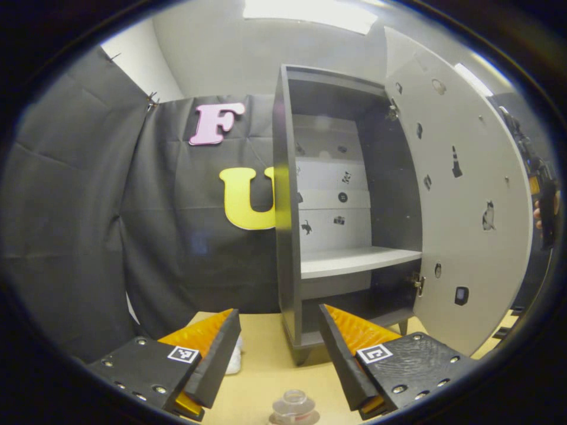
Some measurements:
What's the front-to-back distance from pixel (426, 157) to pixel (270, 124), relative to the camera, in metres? The gap is 0.595m.
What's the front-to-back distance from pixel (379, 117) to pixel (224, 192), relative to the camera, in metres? The gap is 0.252m.
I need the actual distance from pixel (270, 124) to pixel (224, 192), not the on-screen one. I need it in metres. Approximately 0.527m.
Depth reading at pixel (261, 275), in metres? Somewhere near 0.784m.
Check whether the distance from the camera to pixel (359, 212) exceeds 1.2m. no
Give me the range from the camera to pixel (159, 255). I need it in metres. Looks like 0.724m.
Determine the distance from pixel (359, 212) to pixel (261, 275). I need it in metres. They're about 0.518m apart.
